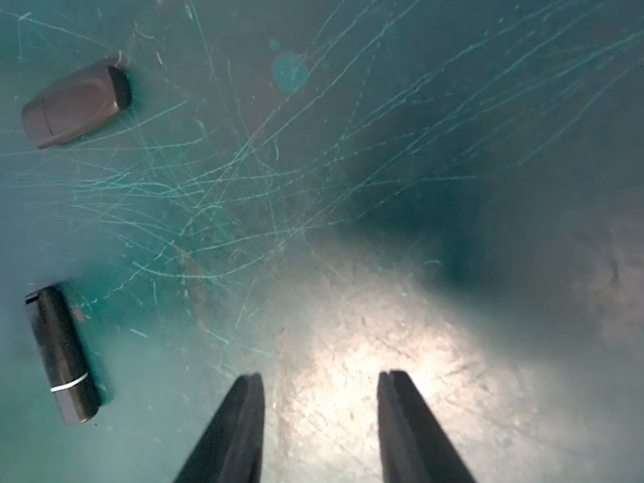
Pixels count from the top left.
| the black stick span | 6 centimeters |
